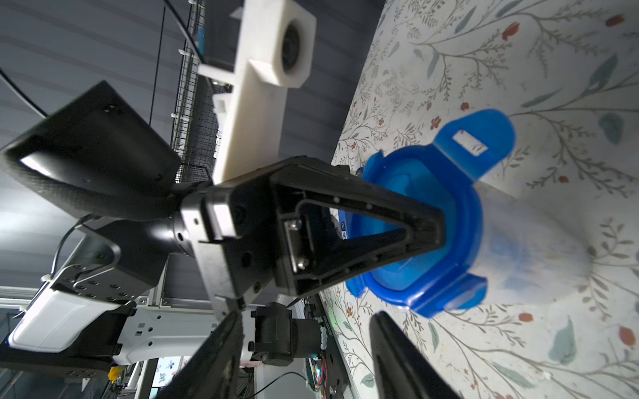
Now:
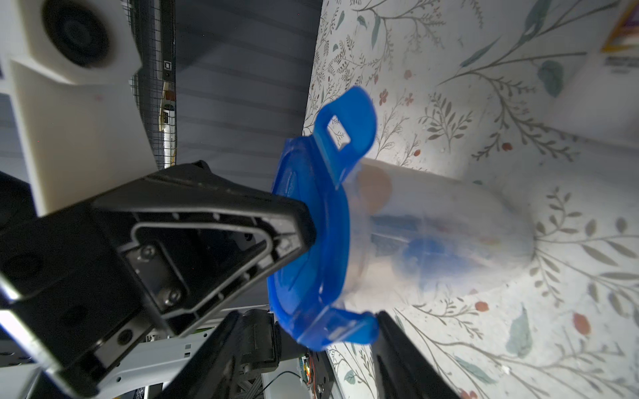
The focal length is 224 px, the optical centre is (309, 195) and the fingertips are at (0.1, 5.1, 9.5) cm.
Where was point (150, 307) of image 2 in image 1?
[285, 267]
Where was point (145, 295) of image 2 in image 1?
[285, 257]
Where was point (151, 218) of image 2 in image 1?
[315, 197]
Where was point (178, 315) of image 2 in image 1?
[305, 278]
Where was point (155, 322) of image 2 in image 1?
[280, 281]
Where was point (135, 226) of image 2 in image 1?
[301, 201]
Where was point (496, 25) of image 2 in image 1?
[561, 77]
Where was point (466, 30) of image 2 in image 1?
[530, 77]
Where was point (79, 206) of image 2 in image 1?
[262, 178]
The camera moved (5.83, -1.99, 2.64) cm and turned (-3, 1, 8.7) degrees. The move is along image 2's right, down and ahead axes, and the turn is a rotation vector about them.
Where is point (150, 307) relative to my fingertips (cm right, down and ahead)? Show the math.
In image 1: (285, 267)
Lens distortion: small
Without the rotation = (285, 267) rotated by (3, -1, -8.7) degrees = (292, 257)
Shift in x = 292 − 150 = 142 px
Pixels from centre = 292 − 309 = -17 px
Depth = (focal length × move right − pixels from centre × move ahead) / shift = (224 × 5.83 − (-17) × 2.64) / 142 = (1305.92 − (-44.88)) / 142 = 1350.8 / 142 = 9.5 cm
Right of the camera ≈ -6.8 cm
Down from the camera ≈ 4.4 cm
From the fingertips = (right, down, depth) − fingertips = (-6.8, 4.4, 9.5) − (0.1, 5.1, 9.5) = (-6.9, -0.7, 0.0) cm
If I closed now, would that point be between the fingertips? no
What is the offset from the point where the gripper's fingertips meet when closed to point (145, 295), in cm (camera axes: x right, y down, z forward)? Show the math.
In image 1: (285, 257)
Lens distortion: small
Without the rotation = (285, 257) rotated by (3, -1, -8.7) degrees = (290, 248)
Shift in x = 290 − 145 = 145 px
Pixels from centre = 290 − 309 = -19 px
Depth = (focal length × move right − pixels from centre × move ahead) / shift = (224 × 5.83 − (-19) × 2.64) / 145 = (1305.92 − (-50.16)) / 145 = 1356.08 / 145 = 9.4 cm
Right of the camera ≈ -6.9 cm
Down from the camera ≈ 3.9 cm
From the fingertips = (right, down, depth) − fingertips = (-6.9, 3.9, 9.4) − (0.1, 5.1, 9.5) = (-7.0, -1.2, -0.1) cm
If I closed now, would that point be between the fingertips? no
